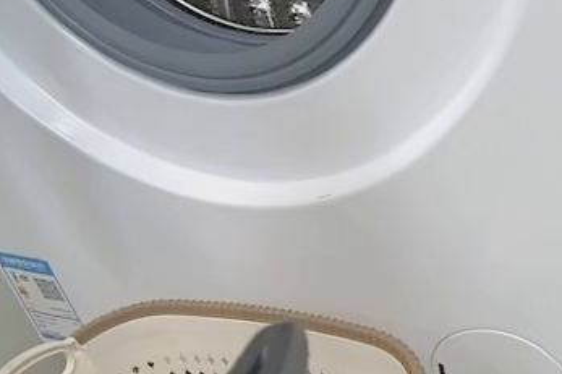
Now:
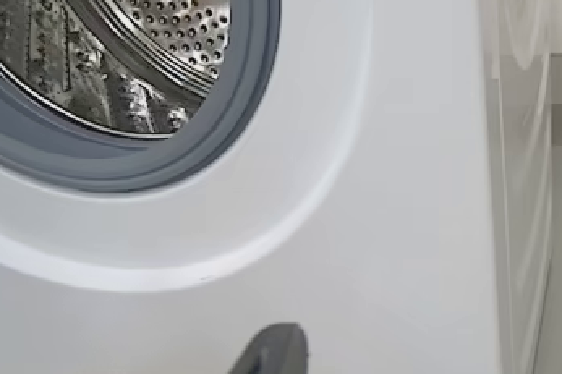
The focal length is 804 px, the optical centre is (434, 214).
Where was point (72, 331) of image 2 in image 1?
[182, 241]
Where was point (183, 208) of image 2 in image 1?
[304, 114]
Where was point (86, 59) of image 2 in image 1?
out of view
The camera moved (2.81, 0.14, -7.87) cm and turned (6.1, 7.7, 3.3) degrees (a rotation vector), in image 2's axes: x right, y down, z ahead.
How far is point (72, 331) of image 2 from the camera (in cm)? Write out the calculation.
In image 1: (182, 241)
Lens distortion: small
Corrected for the turn = (182, 241) rotated by (-6.1, -7.7, -3.3) degrees = (59, 350)
Shift in y = 350 - 331 = 19 px
Pixels from centre = 350 - 214 = 136 px
Depth = (focal length * move down - pixels from centre * move ahead) / shift = (804 * 0.14 - 136 * (-7.87)) / 19 = (112.56 - (-1070.32)) / 19 = 1182.88 / 19 = 62.3 cm
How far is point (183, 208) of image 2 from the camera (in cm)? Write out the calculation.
In image 1: (304, 114)
Lens distortion: small
Corrected for the turn = (304, 114) rotated by (-6.1, -7.7, -3.3) degrees = (188, 209)
Shift in x = 188 - 183 = 5 px, too small to triangulate
Depth by eye: about 56.8 cm
